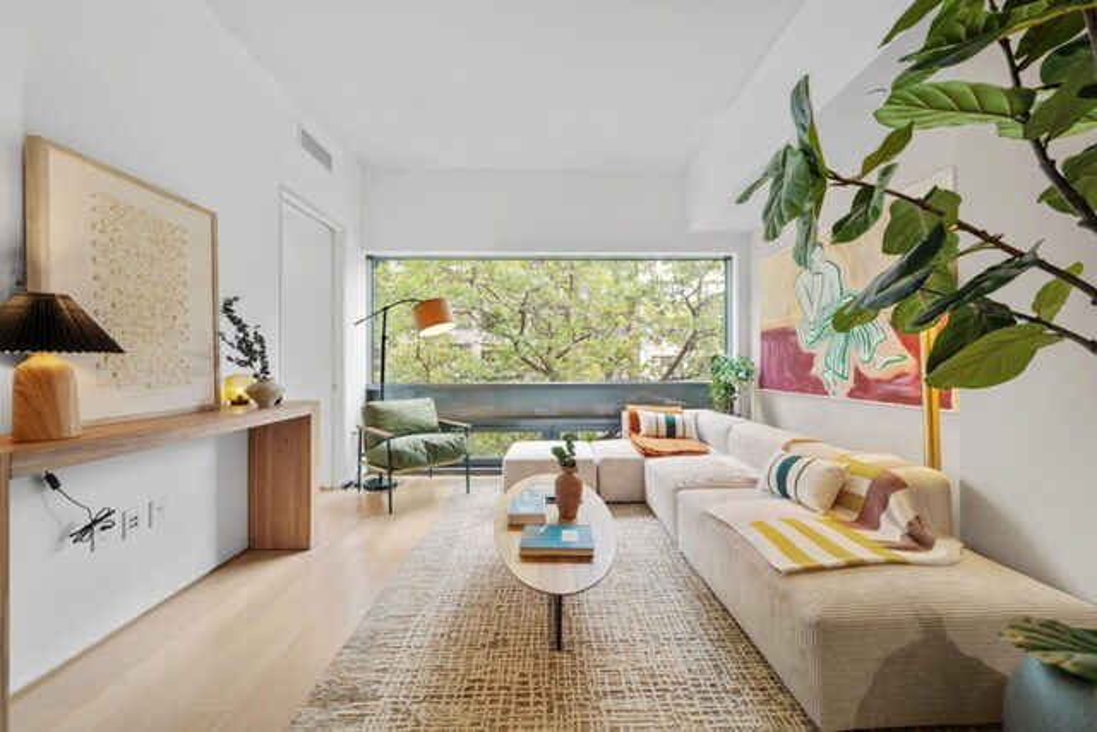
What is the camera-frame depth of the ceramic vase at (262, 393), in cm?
283.5
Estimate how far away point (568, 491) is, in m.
2.414
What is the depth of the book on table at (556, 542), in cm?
207.6
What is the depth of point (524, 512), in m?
2.398
